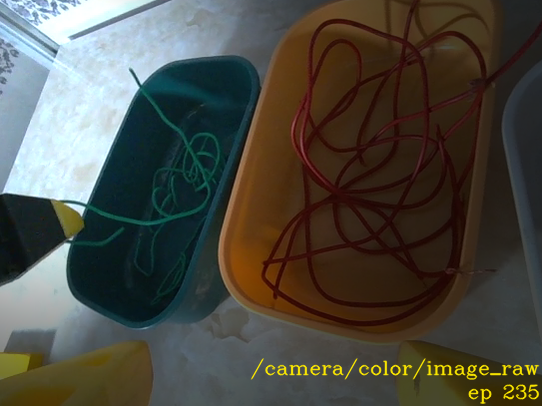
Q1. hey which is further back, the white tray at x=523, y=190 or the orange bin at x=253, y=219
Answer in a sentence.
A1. The orange bin is further away.

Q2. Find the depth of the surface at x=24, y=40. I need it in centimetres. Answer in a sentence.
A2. It's roughly 72.5 cm from the lens.

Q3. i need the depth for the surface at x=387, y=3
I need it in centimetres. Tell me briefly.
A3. Estimated at 28.8 cm.

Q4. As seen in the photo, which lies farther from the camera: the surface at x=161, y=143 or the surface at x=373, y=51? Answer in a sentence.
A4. It's the surface at x=161, y=143.

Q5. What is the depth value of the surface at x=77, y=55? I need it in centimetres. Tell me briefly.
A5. Looks like 67.7 cm.

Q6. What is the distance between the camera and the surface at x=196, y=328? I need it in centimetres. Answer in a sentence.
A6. The camera is 34.6 cm from the surface at x=196, y=328.

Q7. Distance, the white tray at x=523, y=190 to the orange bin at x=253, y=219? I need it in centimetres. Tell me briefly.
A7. 17.6 cm or so.

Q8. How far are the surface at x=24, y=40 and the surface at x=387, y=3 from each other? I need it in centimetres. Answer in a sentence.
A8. It comes to 71.2 cm.

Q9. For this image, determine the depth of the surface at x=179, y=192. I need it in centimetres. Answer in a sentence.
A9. I'd say 41.7 cm.

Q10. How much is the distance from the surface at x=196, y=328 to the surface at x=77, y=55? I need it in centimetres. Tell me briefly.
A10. About 56.1 cm apart.

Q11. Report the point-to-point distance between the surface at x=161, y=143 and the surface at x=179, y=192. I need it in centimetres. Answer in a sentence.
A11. My estimate is 5.9 cm.

